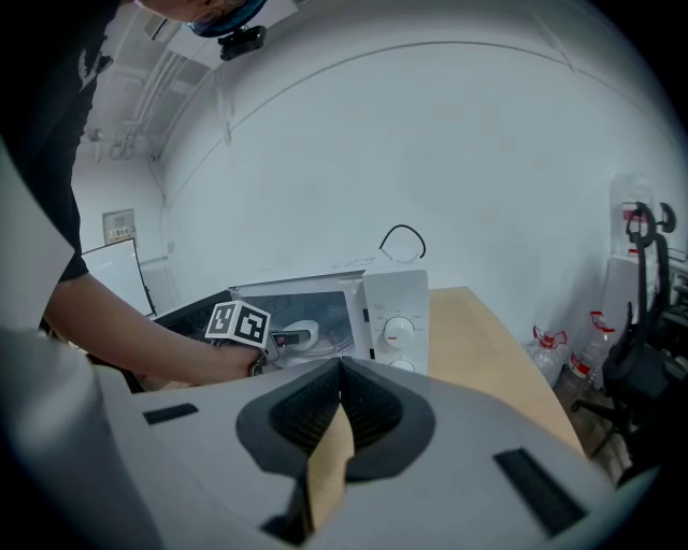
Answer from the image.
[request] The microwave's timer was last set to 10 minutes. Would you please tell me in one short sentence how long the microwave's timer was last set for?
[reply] The microwave's timer was last set for 10 minutes.
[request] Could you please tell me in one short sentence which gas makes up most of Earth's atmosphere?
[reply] Nitrogen makes up most of Earth's atmosphere.
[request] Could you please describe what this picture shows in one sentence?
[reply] A fisheye view over a gripper shows a person reaching with a marker-tagged handheld device toward a white microwave on a wooden table, with a pale wall behind and large plastic bottles and a black chair to the right.
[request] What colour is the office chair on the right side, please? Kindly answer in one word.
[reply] Black
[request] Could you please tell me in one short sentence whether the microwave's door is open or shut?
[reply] The microwave's door appears to be open.
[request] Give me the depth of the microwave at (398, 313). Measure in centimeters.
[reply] About 19.5 centimeters.
